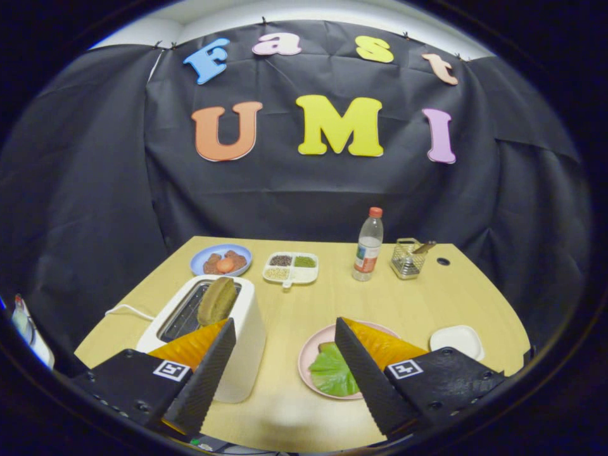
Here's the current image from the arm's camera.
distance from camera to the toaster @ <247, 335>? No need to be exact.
Around 9in.
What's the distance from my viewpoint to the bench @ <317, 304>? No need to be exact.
Its depth is about 18in.
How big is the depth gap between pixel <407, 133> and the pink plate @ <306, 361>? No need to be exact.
17in farther.
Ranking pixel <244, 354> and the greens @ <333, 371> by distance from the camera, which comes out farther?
The greens @ <333, 371> is further away.
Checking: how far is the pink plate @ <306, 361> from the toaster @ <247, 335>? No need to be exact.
Best guess: 6in.
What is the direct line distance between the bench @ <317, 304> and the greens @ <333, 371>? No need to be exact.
My estimate is 9in.
